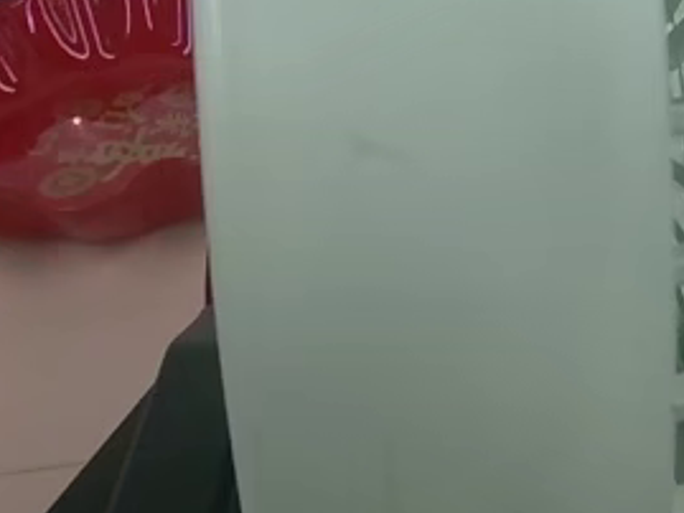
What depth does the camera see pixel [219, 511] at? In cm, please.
approximately 6.2 centimetres
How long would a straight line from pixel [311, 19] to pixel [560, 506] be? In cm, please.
approximately 3.1 centimetres
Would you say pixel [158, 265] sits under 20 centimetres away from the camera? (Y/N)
N
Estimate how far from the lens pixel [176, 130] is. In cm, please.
approximately 48.2 centimetres
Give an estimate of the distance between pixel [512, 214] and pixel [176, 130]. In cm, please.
approximately 43.9 centimetres
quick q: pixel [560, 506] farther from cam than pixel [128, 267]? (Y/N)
N
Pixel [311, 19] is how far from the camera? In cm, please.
approximately 5.7 centimetres
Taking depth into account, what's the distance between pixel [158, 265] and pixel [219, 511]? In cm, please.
approximately 33.5 centimetres
